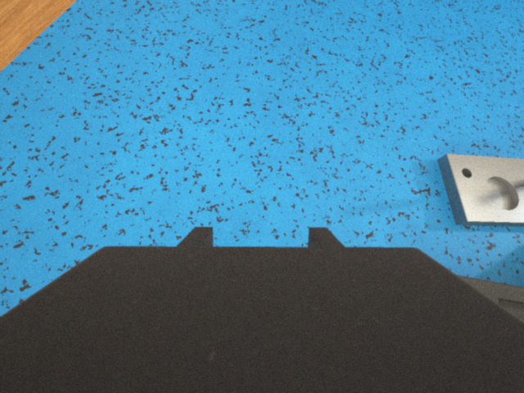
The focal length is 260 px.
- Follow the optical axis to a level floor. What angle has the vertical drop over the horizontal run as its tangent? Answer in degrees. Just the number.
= 68
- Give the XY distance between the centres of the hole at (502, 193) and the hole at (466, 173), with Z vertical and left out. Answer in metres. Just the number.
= 0.032
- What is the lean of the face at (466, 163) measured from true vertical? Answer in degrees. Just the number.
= 90
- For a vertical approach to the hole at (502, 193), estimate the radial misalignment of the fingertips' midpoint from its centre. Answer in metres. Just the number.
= 0.215
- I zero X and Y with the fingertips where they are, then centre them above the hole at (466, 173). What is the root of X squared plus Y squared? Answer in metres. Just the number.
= 0.194
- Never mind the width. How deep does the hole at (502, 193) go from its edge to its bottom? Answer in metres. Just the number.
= 0.005
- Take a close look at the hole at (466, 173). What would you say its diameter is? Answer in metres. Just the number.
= 0.009
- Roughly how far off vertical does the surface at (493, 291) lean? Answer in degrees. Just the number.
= 90
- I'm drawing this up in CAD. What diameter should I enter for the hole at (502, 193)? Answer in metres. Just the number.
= 0.030
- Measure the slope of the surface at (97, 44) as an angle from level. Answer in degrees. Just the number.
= 0
